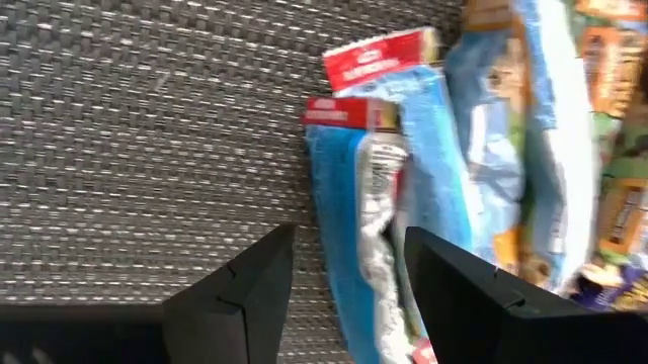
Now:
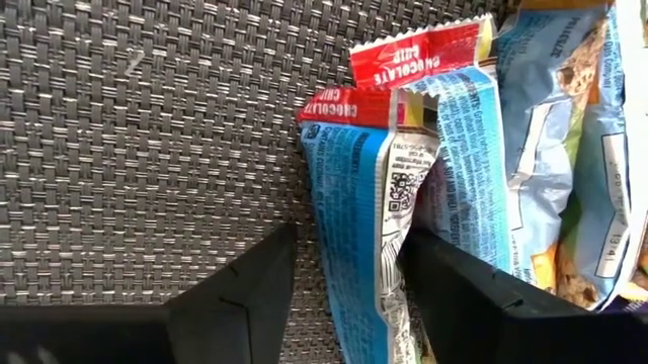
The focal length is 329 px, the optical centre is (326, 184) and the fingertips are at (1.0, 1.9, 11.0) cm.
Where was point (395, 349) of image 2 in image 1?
[381, 315]
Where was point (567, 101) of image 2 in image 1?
[501, 102]
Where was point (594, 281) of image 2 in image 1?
[548, 258]
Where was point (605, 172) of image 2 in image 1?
[549, 162]
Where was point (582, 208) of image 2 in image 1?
[531, 194]
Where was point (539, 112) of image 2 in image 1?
[479, 112]
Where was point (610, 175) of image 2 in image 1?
[552, 165]
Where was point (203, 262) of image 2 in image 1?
[213, 242]
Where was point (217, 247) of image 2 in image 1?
[225, 229]
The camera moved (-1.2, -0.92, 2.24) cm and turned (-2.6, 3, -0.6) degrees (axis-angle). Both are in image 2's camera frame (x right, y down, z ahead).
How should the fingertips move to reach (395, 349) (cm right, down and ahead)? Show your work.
In image 1: (381, 315)
Lens distortion: small
Corrected for the turn = (381, 315) rotated by (2.6, -3, 0.6) degrees = (361, 298)
Disparity in y = 298 - 349 = -51 px
Pixels from centre = 298 - 184 = 114 px
Depth = (focal length * move down - pixels from centre * move ahead) / disparity = (329 * (-0.92) - 114 * 2.24) / (-51) = (-302.68 - 255.36) / (-51) = -558.04 / (-51) = 10.9 cm
Right of the camera = (x - centre x) * depth / focal length = (395 - 326) * 10.9 / 329 = 2.3 cm
Down from the camera = (y - centre y) * depth / focal length = (349 - 184) * 10.9 / 329 = 5.5 cm
From the fingertips = (right, down, depth) - fingertips = (2.3, 5.5, 10.9) - (1.0, 1.9, 11.0) = (1.3, 3.6, -0.1) cm
Between the fingers? no
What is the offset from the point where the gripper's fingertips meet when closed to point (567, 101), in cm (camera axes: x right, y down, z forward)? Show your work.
In image 1: (501, 102)
Lens distortion: small
Corrected for the turn = (501, 102) rotated by (2.6, -3, 0.6) degrees = (482, 90)
Disparity in x = 482 - 567 = -85 px
Pixels from centre = 482 - 326 = 156 px
Depth = (focal length * move right - pixels from centre * move ahead) / disparity = (329 * (-1.2) - 156 * 2.24) / (-85) = (-394.8 - 349.44) / (-85) = -744.24 / (-85) = 8.8 cm
Right of the camera = (x - centre x) * depth / focal length = (567 - 326) * 8.8 / 329 = 6.4 cm
Down from the camera = (y - centre y) * depth / focal length = (101 - 184) * 8.8 / 329 = -2.2 cm
From the fingertips = (right, down, depth) - fingertips = (6.4, -2.2, 8.8) - (1.0, 1.9, 11.0) = (5.4, -4.1, -2.2) cm
Between the fingers? no
